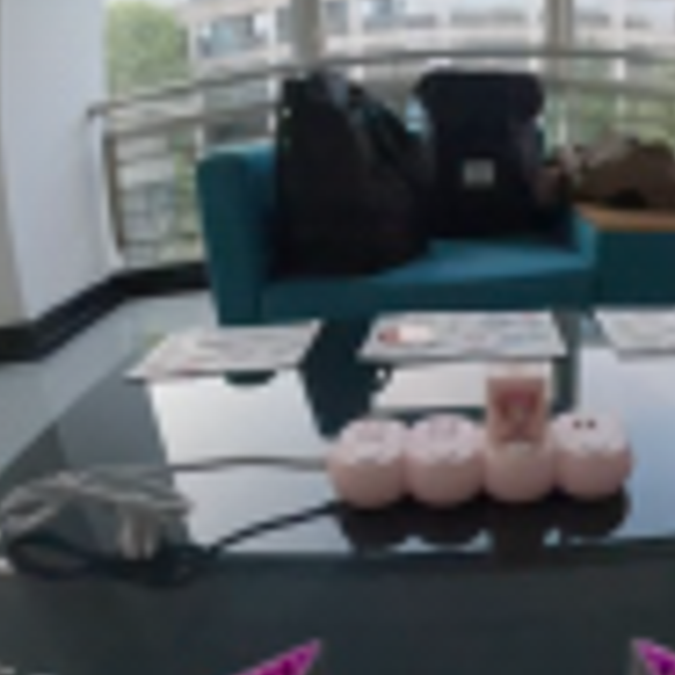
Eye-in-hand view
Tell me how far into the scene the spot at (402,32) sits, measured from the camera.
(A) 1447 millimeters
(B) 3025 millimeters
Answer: B
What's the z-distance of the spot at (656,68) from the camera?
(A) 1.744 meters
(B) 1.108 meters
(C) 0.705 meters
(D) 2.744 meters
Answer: D
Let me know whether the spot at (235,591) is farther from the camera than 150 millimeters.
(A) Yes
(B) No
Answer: A
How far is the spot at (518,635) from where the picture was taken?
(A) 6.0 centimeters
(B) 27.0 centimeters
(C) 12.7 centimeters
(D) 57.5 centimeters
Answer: B
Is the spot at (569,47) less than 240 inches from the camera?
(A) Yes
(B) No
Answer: A
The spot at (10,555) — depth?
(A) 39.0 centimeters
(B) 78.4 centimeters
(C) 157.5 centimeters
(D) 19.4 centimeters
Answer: A
